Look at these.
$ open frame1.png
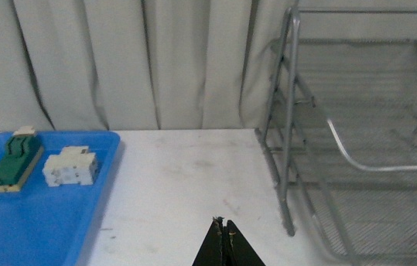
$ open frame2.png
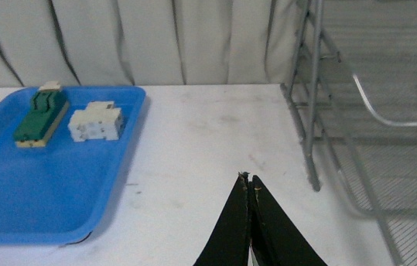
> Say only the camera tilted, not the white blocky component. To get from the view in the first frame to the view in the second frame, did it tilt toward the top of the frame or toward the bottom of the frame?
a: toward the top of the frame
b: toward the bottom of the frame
b
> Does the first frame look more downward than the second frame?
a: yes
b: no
b
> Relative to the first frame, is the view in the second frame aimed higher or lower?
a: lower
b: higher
a
